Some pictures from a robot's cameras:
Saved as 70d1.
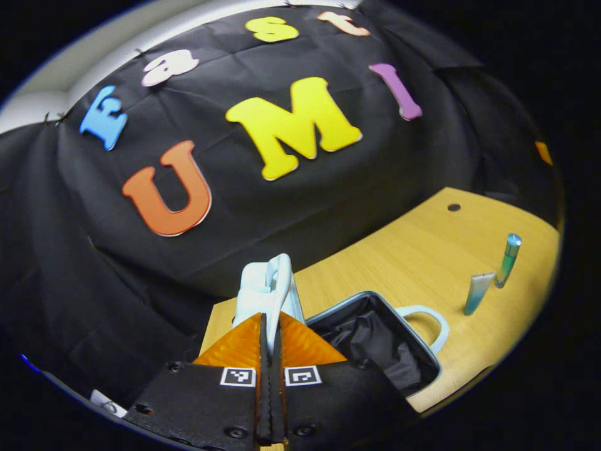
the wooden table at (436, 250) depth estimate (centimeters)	47.5
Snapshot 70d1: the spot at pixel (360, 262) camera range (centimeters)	58.5
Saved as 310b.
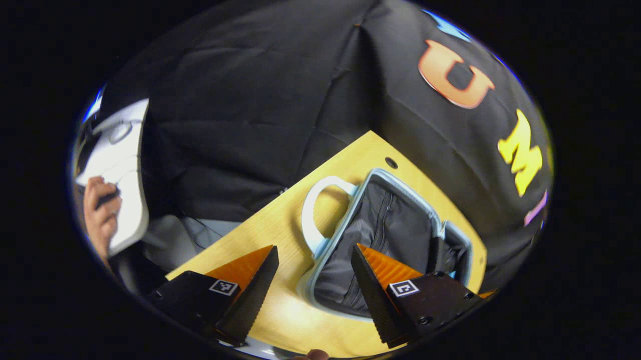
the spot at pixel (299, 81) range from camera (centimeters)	46.9
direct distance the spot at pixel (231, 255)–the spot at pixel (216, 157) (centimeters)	63.1
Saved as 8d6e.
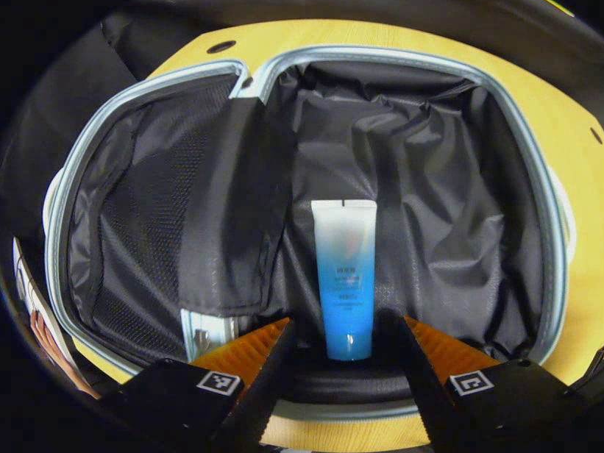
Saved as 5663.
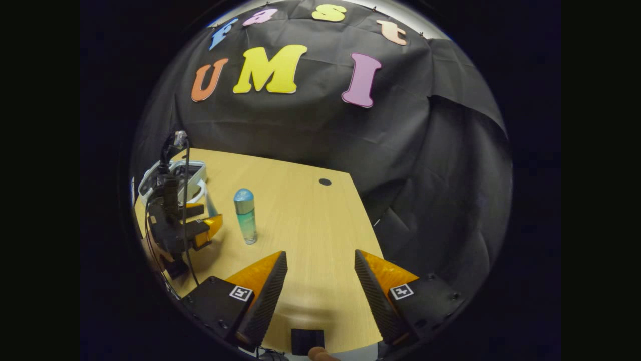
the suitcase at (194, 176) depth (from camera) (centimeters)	37.9
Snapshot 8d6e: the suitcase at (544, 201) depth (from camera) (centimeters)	10.3
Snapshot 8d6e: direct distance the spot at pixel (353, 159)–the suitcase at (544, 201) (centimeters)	16.3
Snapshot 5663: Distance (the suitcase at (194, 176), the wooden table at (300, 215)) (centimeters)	38.1
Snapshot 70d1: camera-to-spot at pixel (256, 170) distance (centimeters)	56.4
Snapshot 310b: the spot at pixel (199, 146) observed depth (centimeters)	54.3
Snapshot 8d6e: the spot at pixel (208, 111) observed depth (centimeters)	18.0
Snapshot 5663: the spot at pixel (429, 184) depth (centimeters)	74.5
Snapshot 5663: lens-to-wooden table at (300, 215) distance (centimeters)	45.6
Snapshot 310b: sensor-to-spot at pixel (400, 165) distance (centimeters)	51.0
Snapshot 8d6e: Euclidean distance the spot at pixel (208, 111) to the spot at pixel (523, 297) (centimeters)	32.2
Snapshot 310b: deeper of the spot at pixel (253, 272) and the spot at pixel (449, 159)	spot at pixel (449, 159)
